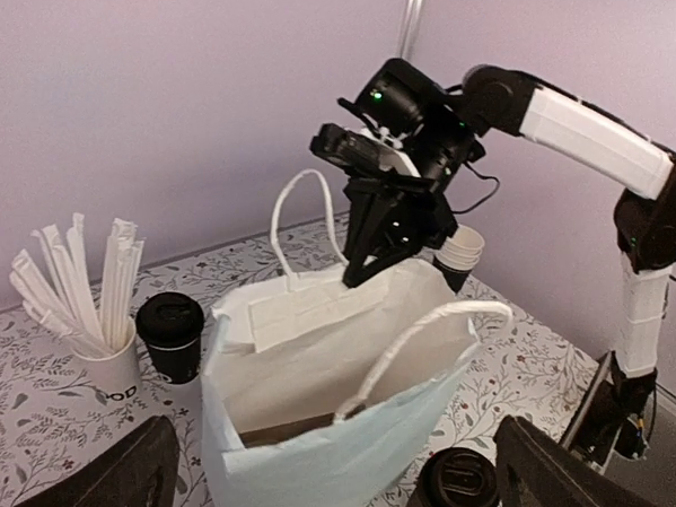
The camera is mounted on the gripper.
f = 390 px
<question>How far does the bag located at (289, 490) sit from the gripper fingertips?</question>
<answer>0.195 m</answer>
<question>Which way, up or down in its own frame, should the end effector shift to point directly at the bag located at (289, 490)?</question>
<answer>down</answer>
